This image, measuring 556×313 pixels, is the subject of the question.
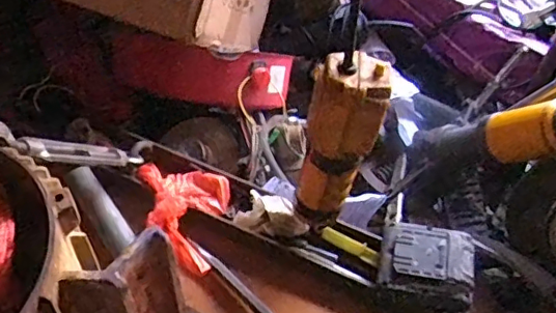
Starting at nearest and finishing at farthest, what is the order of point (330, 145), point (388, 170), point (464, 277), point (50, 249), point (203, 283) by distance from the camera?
point (50, 249) < point (330, 145) < point (464, 277) < point (203, 283) < point (388, 170)

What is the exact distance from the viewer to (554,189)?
752 mm

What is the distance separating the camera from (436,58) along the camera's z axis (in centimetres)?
101.0

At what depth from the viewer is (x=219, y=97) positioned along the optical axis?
0.772 metres

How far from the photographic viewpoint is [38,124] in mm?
792

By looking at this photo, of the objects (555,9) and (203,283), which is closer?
(203,283)

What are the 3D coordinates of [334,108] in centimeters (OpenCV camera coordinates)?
(4.8, -4.1, 50.0)

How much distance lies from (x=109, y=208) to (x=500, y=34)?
2.266ft

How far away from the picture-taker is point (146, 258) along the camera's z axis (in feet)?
1.417

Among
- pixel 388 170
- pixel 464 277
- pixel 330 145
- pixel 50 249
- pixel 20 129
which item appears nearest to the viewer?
pixel 50 249

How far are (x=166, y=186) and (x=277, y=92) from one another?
0.673 ft

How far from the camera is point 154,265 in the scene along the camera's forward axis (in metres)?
0.445

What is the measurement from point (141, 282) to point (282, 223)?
23.7 cm

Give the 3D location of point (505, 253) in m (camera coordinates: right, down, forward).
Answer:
(0.317, 0.135, 0.820)

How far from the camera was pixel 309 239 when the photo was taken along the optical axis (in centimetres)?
66.9

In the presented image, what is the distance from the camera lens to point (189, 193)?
0.690 meters

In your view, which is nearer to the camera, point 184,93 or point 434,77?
point 184,93

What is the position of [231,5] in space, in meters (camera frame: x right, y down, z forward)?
(-0.062, -0.203, 0.797)

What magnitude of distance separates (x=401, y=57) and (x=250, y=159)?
447 mm

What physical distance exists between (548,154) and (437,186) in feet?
0.796

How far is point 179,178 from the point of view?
2.318 ft

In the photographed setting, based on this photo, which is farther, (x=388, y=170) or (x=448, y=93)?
(x=448, y=93)

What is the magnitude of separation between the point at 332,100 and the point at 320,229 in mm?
222
